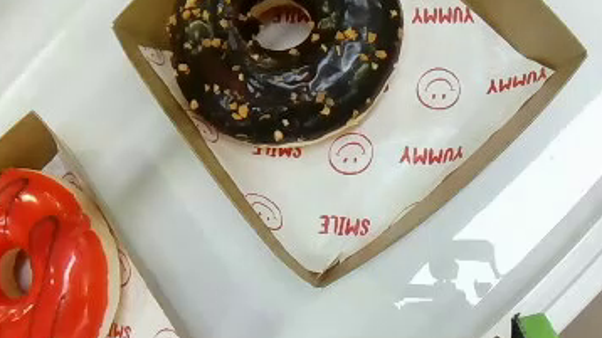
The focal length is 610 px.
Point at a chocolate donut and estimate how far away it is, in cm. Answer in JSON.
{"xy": [301, 93], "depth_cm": 21.9}
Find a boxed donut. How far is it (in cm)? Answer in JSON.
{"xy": [483, 54], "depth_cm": 22.8}
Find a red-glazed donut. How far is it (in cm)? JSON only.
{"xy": [39, 333], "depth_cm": 23.2}
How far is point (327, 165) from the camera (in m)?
0.23
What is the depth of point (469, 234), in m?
0.22
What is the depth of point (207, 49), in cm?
22.8
